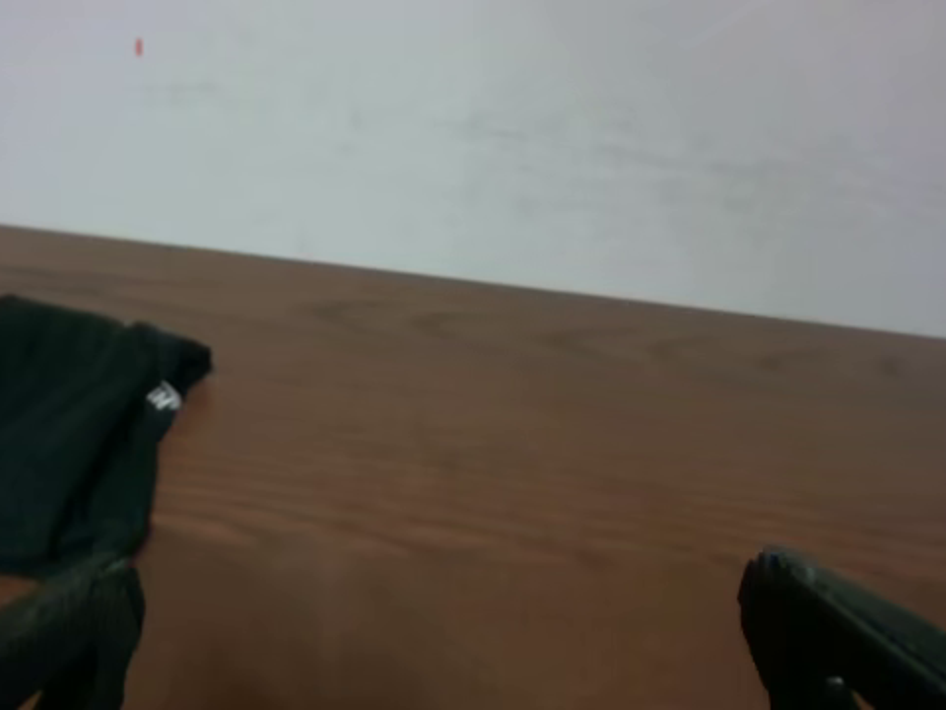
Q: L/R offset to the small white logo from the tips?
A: 6.5 inches left
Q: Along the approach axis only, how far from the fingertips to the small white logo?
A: 10.1 inches
